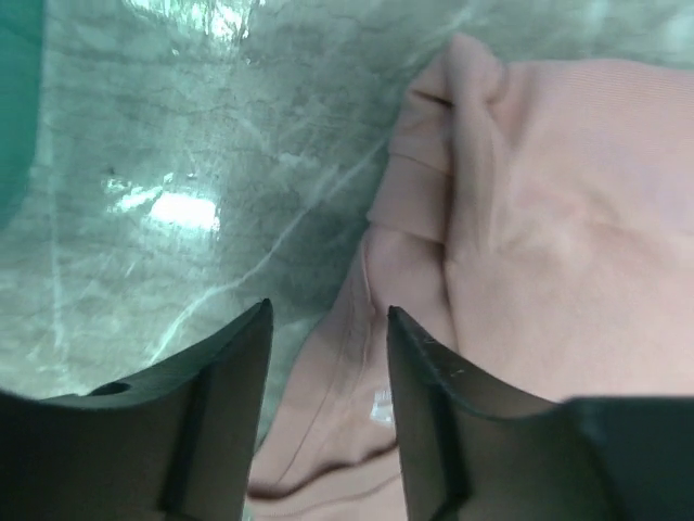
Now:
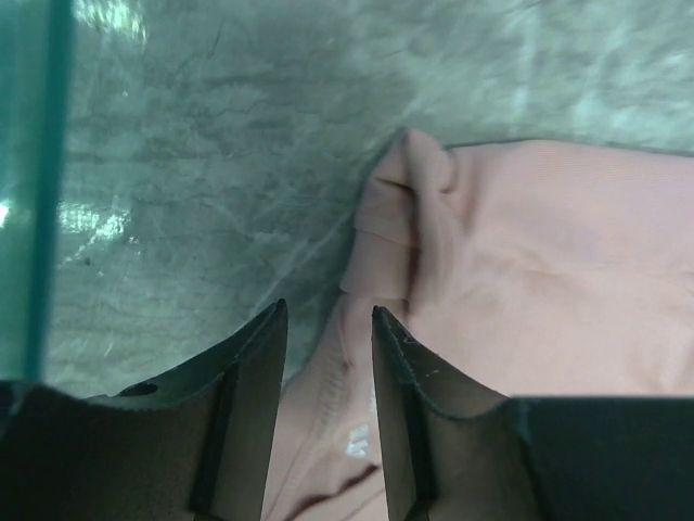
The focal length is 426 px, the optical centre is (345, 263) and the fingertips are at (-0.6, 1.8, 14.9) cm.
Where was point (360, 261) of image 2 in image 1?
[391, 188]
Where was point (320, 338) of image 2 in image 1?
[343, 281]
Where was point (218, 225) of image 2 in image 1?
[242, 142]
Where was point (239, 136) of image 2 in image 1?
[266, 41]
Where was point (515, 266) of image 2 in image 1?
[578, 216]
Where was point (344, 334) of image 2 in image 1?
[368, 273]
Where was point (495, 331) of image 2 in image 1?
[551, 296]
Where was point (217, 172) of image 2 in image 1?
[243, 81]
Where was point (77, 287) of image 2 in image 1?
[101, 197]
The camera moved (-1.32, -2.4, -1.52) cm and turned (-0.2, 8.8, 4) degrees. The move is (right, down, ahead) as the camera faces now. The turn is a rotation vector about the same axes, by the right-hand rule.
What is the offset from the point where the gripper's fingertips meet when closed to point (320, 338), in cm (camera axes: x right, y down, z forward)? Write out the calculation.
In image 1: (343, 281)
Lens distortion: small
With the camera's turn undone = (343, 281) rotated by (0.2, -8.8, -4) degrees = (278, 282)
Shift in y = 282 - 338 = -56 px
Pixels from centre = 282 - 263 = 19 px
Depth = (focal length · move down - pixels from centre · move ahead) / shift = (426 · (-2.4) - 19 · (-1.52)) / (-56) = (-1022.4 - (-28.88)) / (-56) = -993.52 / (-56) = 17.7 cm
Right of the camera = (x - centre x) · depth / focal length = (320 - 345) · 17.7 / 426 = -1.0 cm
Down from the camera = (y - centre y) · depth / focal length = (338 - 263) · 17.7 / 426 = 3.1 cm
Offset = (right, down, depth) - fingertips = (-1.0, 3.1, 17.7) - (-0.6, 1.8, 14.9) = (-0.4, 1.3, 2.8) cm
Between the fingers? no
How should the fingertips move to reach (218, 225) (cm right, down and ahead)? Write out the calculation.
In image 1: (242, 142)
Lens distortion: small
With the camera's turn undone = (242, 142) rotated by (0.2, -8.8, -4) degrees = (160, 144)
Shift in y = 144 - 225 = -81 px
Pixels from centre = 144 - 263 = -119 px
Depth = (focal length · move down - pixels from centre · move ahead) / shift = (426 · (-2.4) - (-119) · (-1.52)) / (-81) = (-1022.4 - 180.88) / (-81) = -1203.28 / (-81) = 14.9 cm
Right of the camera = (x - centre x) · depth / focal length = (218 - 345) · 14.9 / 426 = -4.4 cm
Down from the camera = (y - centre y) · depth / focal length = (225 - 263) · 14.9 / 426 = -1.3 cm
Offset = (right, down, depth) - fingertips = (-4.4, -1.3, 14.9) - (-0.6, 1.8, 14.9) = (-3.8, -3.1, 0.0) cm
Between the fingers? no
